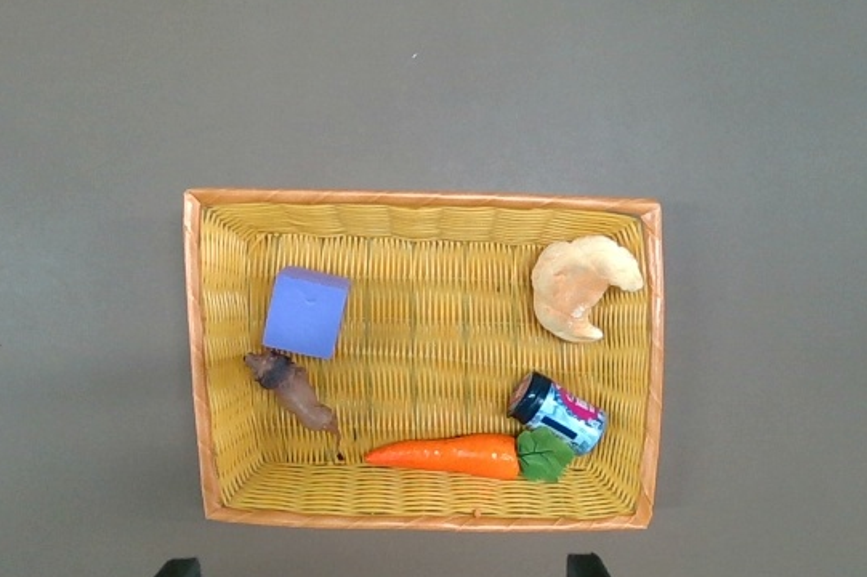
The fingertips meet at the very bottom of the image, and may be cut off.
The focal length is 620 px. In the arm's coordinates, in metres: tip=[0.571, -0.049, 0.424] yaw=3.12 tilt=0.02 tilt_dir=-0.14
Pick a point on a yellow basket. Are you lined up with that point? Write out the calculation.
Yellow basket: at (441, 337)
Where the gripper would land: (420, 352)
Offset right in the image ≈ 0.021 m
Offset up in the image ≈ 0.014 m
Image right, in the arm's axes = (cos(yaw), sin(yaw)) = (cos(3.12), sin(3.12)) = (-1.000, 0.022)
Image up, in the arm's axes = (-sin(yaw), cos(yaw)) = (-0.022, -1.000)
Move = offset right × image right + offset up × image up = 0.021 × (-1.000, 0.022) + 0.014 × (-0.022, -1.000) = (-0.021, -0.014) m
Goal = tip + move = (0.571, -0.049) + (-0.021, -0.014) = (0.550, -0.063) m
Length of the move = √((-0.021)² + (-0.014)²) = 0.025 m
Lined up (within 0.02 m)? 0.025 ≥ 0.02, so no
